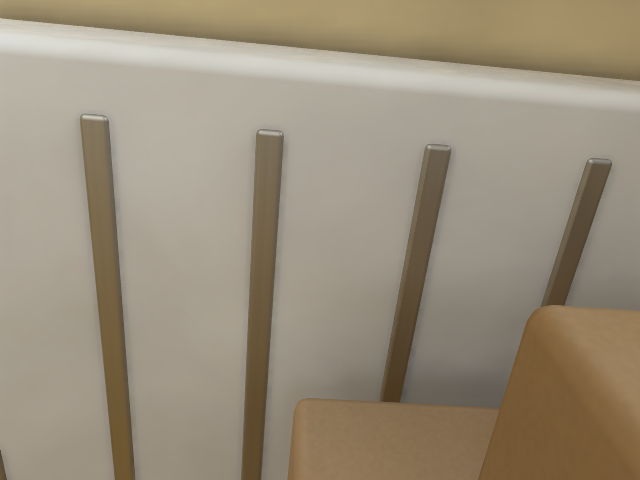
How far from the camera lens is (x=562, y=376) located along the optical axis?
0.726 feet

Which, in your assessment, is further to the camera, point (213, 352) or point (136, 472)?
point (136, 472)

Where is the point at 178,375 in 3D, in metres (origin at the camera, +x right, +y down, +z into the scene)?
(-0.184, 0.176, 0.671)

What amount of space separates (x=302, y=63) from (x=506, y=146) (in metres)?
0.23

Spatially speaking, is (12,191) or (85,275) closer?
(12,191)

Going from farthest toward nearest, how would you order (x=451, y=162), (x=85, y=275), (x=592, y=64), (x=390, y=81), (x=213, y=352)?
(x=592, y=64) > (x=213, y=352) > (x=85, y=275) > (x=451, y=162) > (x=390, y=81)

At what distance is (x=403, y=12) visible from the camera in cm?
68.3

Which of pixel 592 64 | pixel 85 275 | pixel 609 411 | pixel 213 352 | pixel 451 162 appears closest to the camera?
pixel 609 411

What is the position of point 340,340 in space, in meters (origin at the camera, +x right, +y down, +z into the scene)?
(0.026, 0.128, 0.656)

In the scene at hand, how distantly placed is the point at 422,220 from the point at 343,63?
19.2 cm

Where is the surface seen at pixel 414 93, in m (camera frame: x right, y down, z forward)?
(0.097, -0.151, 0.531)

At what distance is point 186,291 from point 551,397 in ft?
1.55

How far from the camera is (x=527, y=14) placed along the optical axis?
688mm

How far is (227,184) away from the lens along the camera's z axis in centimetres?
56.5

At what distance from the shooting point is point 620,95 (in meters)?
0.55

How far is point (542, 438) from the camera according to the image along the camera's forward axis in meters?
0.23

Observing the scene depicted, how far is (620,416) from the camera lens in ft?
0.62

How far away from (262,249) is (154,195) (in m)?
0.13

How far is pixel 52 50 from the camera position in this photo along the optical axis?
505 millimetres

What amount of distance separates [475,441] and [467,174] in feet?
0.92

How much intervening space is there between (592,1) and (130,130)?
0.61 metres

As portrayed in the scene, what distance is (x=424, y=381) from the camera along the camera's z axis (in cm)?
68.8

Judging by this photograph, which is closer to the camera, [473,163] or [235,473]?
[473,163]
